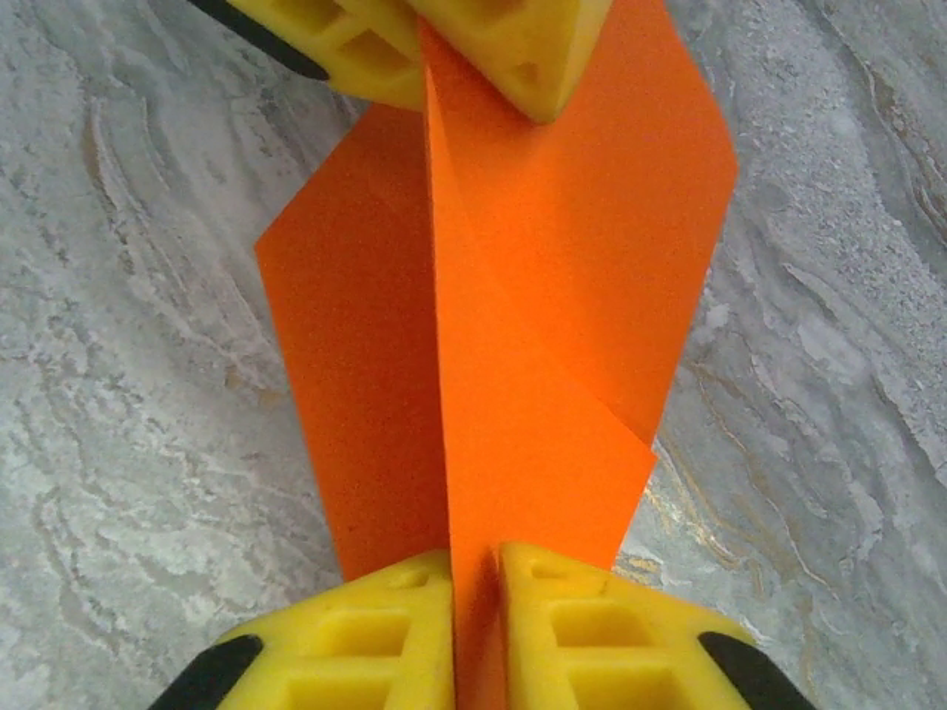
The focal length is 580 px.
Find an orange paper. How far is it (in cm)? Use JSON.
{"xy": [537, 326], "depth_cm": 11.5}
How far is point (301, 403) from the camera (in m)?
0.11
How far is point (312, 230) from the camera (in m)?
0.12
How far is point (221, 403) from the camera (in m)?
0.11
